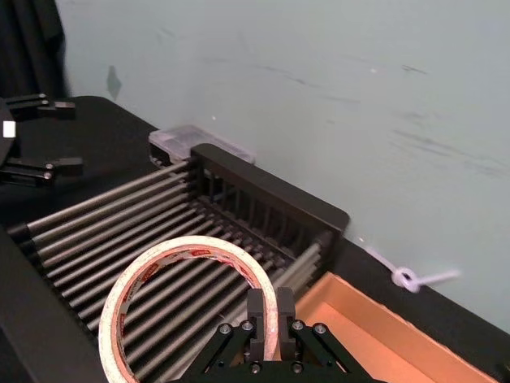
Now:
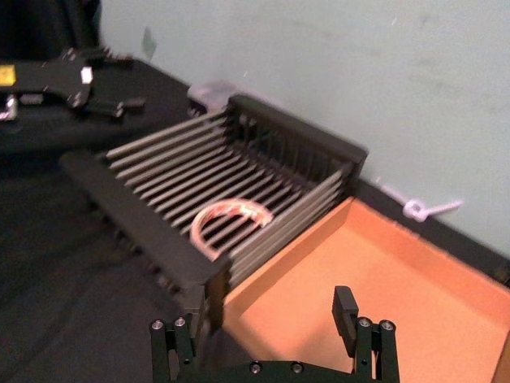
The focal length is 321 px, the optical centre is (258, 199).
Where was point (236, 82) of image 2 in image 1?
[204, 127]
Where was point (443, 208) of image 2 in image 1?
[437, 278]
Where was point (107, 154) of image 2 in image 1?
[31, 225]
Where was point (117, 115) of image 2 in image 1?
[45, 176]
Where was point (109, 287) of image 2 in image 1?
out of view
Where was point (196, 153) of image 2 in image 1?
[152, 212]
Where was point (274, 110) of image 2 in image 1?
[243, 165]
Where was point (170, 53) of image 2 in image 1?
[135, 93]
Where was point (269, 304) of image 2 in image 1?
out of view
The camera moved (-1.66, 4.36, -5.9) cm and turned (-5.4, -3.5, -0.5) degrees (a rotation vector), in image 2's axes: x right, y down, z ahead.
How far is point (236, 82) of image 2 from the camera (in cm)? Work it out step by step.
Match in image 1: (204, 127)
Lens distortion: small
Without the rotation = (204, 127) rotated by (5.4, 3.5, 0.5) degrees = (224, 95)
Parallax in y = 95 - 82 = 13 px
Pixels from centre = 95 - 199 = -104 px
Depth = (focal length * move down - pixels from centre * move ahead) / parallax = (321 * 4.36 - (-104) * (-5.9)) / 13 = (1399.56 - 613.6) / 13 = 785.96 / 13 = 60.5 cm
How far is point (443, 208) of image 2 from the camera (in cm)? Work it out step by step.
Match in image 1: (437, 278)
Lens distortion: small
Without the rotation = (437, 278) rotated by (5.4, 3.5, 0.5) degrees = (459, 250)
Parallax in y = 250 - 208 = 42 px
Pixels from centre = 250 - 199 = 51 px
Depth = (focal length * move down - pixels from centre * move ahead) / parallax = (321 * 4.36 - 51 * (-5.9)) / 42 = (1399.56 - (-300.9)) / 42 = 1700.46 / 42 = 40.5 cm
